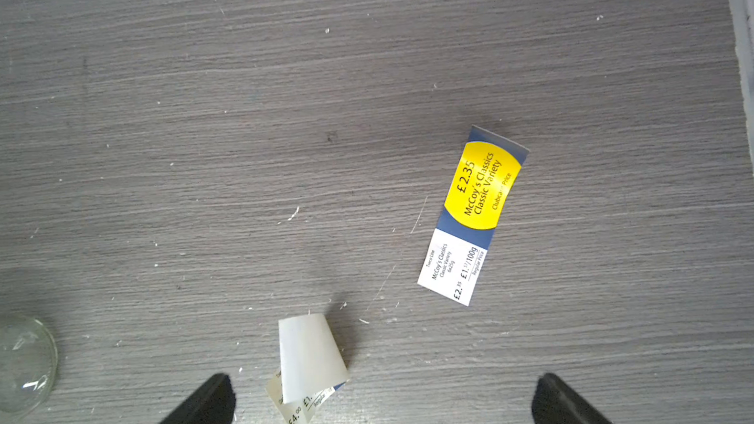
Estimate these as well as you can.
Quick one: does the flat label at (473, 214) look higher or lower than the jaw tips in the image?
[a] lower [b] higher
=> b
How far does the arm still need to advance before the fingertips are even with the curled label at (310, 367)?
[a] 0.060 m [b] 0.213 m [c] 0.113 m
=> a
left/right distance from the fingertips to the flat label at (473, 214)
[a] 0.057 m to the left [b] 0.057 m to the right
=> b
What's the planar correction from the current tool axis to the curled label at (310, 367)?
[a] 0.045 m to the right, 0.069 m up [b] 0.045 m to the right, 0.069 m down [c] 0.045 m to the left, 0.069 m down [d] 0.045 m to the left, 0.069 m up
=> c
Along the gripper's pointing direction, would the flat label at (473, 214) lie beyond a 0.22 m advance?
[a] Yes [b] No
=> b
